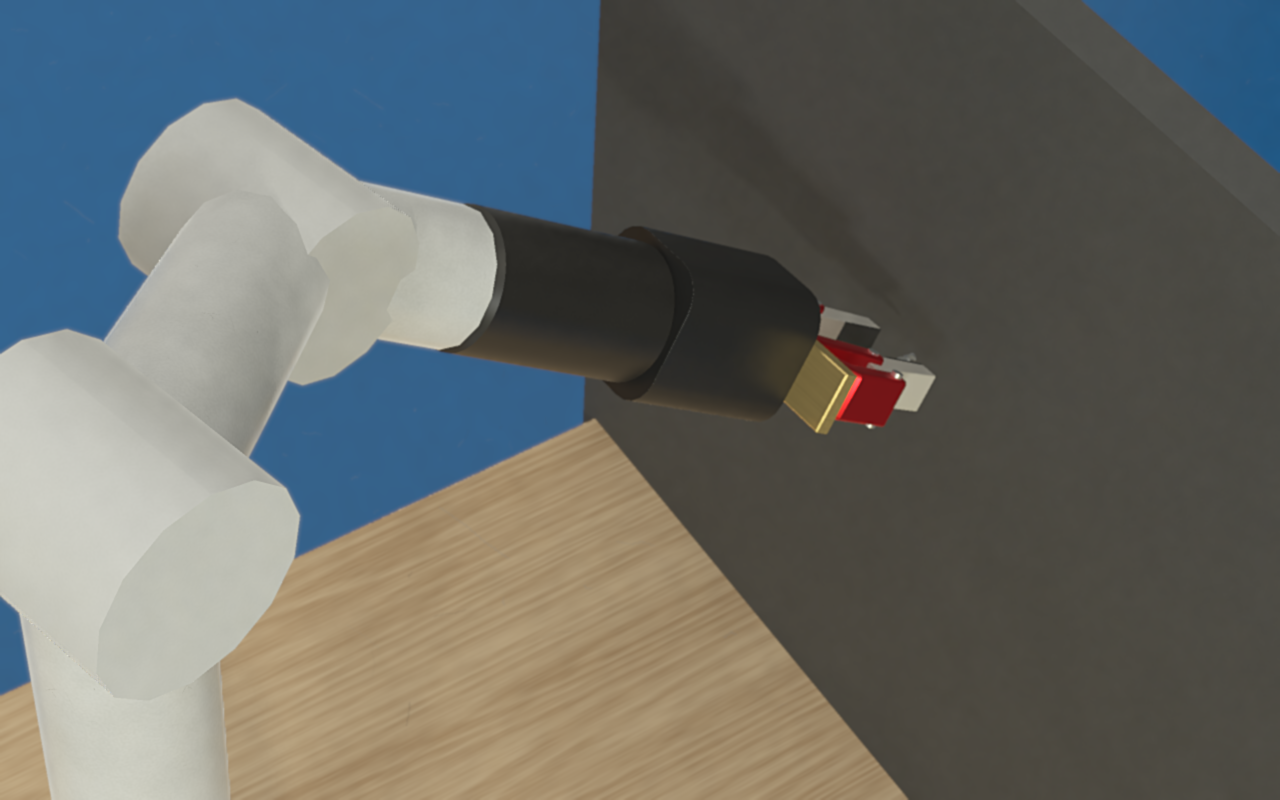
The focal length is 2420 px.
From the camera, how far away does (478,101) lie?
285.5cm

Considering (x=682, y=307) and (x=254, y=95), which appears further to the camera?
(x=254, y=95)

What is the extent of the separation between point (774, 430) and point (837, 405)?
27.1 centimetres

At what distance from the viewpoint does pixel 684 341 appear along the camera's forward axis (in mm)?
823

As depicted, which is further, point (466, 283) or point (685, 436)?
point (685, 436)

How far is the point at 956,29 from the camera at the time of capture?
86.4cm

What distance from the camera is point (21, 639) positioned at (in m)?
2.327

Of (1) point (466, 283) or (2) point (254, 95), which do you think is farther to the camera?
(2) point (254, 95)

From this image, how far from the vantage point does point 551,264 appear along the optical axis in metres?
0.784

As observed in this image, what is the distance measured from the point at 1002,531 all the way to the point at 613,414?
0.346m

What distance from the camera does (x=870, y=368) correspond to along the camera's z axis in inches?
34.38

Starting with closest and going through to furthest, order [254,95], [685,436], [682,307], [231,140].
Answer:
[231,140] → [682,307] → [685,436] → [254,95]

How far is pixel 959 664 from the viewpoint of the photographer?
41.65 inches

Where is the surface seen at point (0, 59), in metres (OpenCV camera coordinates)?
(-0.758, -0.404, 2.866)

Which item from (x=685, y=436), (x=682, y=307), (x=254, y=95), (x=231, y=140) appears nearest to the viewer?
(x=231, y=140)

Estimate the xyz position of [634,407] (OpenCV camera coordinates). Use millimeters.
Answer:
(-3, 4, 1254)

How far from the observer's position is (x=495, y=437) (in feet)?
8.264

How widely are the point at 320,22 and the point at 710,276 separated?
2.188 m

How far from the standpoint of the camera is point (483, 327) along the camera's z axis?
0.774m

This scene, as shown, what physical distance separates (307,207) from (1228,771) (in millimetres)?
423

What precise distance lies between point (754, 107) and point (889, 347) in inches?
4.58

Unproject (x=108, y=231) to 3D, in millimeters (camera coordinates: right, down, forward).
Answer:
(-591, -187, 2689)

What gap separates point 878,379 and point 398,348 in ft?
5.776
